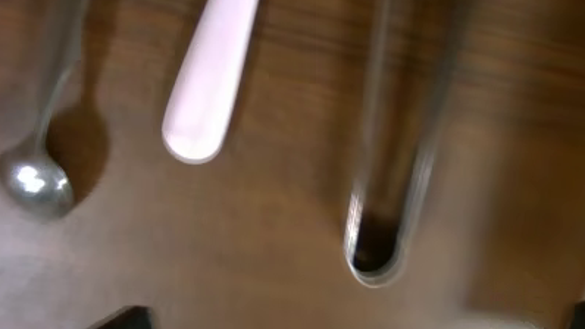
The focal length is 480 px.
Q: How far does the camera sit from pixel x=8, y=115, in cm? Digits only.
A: 18.8
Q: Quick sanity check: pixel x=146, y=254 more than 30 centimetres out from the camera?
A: no
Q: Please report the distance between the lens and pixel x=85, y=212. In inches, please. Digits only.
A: 7.9
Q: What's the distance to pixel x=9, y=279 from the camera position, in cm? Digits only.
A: 21.5
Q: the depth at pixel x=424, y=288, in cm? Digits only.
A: 20.2
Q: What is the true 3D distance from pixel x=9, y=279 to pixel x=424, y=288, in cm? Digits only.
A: 17.3
